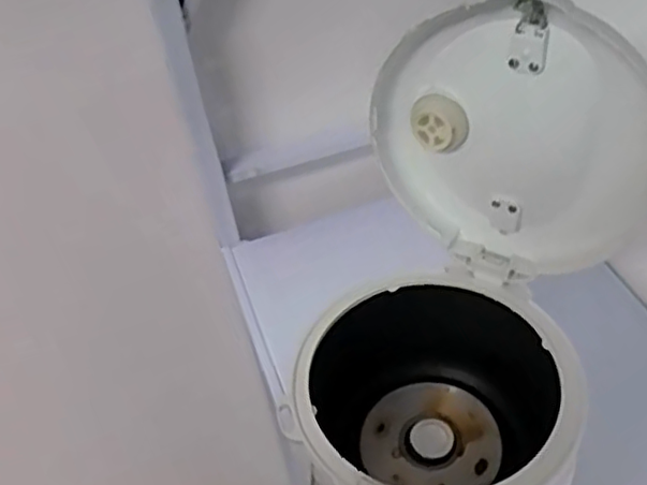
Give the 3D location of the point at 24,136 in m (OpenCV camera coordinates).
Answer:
(-0.193, -0.068, 0.451)

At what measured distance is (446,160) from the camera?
52.6 cm

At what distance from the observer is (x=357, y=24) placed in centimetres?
80.3

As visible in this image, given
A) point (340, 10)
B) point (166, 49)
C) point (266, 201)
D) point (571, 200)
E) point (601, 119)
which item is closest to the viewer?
point (601, 119)

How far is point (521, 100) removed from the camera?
46.4 cm

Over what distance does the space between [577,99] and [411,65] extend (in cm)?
11.5

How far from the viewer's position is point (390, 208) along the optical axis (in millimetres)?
931

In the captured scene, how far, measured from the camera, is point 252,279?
0.933m

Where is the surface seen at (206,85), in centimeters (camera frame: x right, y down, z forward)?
(-12.9, -17.3, 76.6)

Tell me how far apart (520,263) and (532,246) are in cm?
1.6

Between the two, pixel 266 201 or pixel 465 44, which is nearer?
pixel 465 44

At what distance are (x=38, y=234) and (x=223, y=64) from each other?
289 mm

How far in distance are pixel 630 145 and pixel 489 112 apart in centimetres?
9.6

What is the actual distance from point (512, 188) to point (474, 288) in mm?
89

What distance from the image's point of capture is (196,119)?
0.819 m

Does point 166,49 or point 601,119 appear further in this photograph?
point 166,49

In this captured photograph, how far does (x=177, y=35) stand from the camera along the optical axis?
67.5cm

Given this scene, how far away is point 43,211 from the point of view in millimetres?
558

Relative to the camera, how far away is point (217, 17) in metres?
0.690

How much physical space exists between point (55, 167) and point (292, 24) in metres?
0.360

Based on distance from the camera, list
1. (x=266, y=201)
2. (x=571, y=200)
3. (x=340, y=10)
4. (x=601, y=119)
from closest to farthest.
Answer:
(x=601, y=119), (x=571, y=200), (x=340, y=10), (x=266, y=201)

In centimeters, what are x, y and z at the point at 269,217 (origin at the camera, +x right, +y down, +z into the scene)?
(-7.2, -3.4, 93.0)
